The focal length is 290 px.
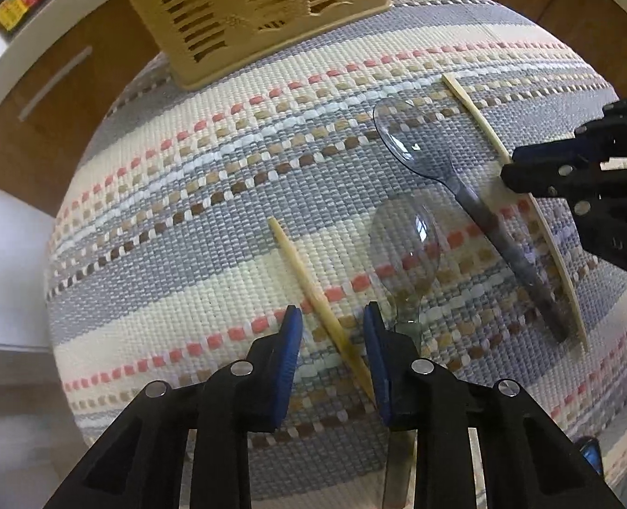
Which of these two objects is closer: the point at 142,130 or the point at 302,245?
the point at 302,245

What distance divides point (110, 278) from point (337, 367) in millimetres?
143

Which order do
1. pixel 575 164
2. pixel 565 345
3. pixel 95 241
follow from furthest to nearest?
pixel 95 241 → pixel 565 345 → pixel 575 164

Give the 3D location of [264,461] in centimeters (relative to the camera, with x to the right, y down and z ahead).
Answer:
(-2.8, 10.8, 12.0)

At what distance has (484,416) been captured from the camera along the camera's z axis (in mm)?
62

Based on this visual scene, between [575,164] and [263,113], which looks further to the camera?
[263,113]

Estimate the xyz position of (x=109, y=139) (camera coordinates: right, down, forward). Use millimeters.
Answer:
(-160, -86, 168)

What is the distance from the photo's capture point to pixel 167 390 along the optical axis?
0.071 metres

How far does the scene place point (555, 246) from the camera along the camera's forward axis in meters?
0.124

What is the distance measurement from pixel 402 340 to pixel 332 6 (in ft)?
0.697

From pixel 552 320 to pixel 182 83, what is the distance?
28.0 cm

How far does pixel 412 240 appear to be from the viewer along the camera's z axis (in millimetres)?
133

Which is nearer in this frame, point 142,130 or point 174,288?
point 174,288

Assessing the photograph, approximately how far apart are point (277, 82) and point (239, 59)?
1.47 inches

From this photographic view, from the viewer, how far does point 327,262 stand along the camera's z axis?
13.5cm

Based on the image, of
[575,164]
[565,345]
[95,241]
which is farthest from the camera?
[95,241]

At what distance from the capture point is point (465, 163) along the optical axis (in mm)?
138

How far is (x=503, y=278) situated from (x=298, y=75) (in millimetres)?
173

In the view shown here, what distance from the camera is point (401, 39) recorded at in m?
0.160

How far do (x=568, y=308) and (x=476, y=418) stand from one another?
0.116 m

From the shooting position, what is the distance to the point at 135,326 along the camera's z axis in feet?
0.456

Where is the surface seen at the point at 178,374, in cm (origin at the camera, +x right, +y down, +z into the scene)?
(-7.3, 6.4, 13.2)

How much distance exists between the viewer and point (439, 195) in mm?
136
